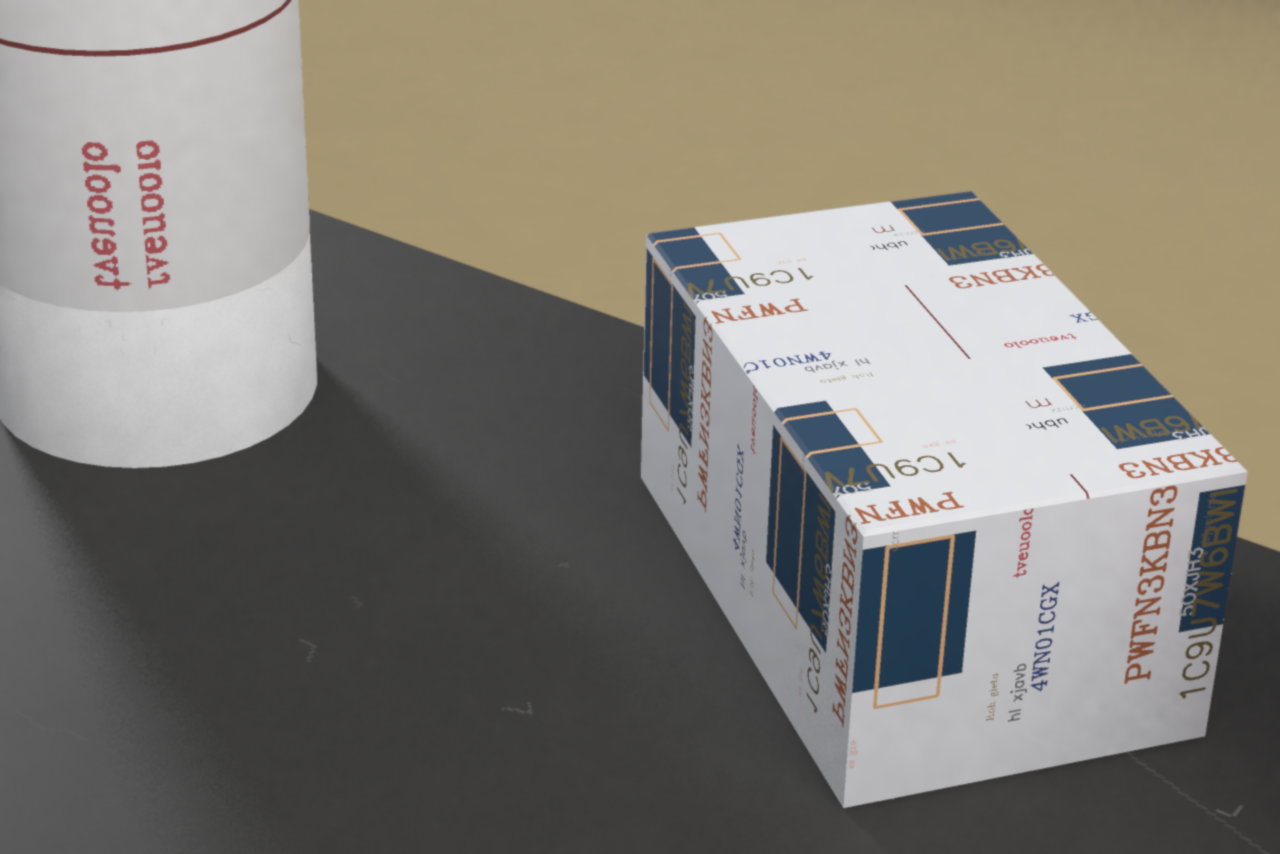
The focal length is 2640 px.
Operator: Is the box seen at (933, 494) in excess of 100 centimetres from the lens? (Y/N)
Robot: N.
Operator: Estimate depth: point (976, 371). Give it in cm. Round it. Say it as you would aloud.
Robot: Fifty-one centimetres.
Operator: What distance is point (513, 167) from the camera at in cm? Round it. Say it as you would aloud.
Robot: Two hundred eighty-two centimetres.
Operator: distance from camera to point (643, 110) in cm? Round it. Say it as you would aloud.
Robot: Two hundred ninety-five centimetres.
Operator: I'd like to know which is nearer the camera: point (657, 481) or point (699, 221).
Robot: Point (657, 481).
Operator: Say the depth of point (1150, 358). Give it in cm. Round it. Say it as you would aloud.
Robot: Two hundred forty-nine centimetres.
